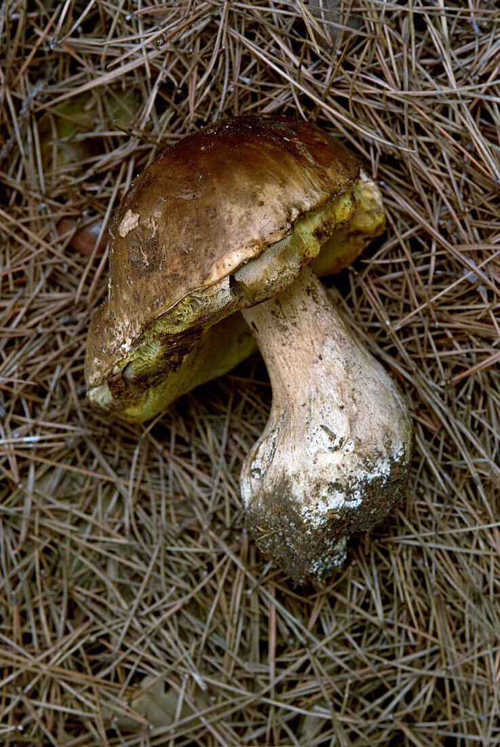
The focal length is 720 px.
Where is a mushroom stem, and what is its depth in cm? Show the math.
Pixel: (321, 434)
Opposite edges: (308, 270), (323, 573)
Apparent size = √((323 − 308)² + (573 − 270)²) = 303 px
Physical size ≈ 11.4 cm
Distance = focal length × physical size / apparent size = 720 × 11.4 / 303 = 27.1 cm
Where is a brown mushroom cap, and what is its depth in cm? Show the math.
Pixel: (210, 244)
Opposite edges: (87, 389), (315, 127)
Apparent size = √((315 − 87)² + (389 − 127)²) = 347 px
Physical size ≈ 11.3 cm
Distance = focal length × physical size / apparent size = 720 × 11.3 / 347 = 23.4 cm
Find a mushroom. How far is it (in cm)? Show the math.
Pixel: (306, 343)
Opposite edges: (194, 134), (340, 564)
Apparent size = √((340 − 194)² + (564 − 134)²) = 454 px
Physical size ≈ 16.3 cm
Distance = focal length × physical size / apparent size = 720 × 16.3 / 454 = 25.9 cm
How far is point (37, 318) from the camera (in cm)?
32.5
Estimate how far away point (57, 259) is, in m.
0.325
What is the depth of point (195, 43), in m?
0.295
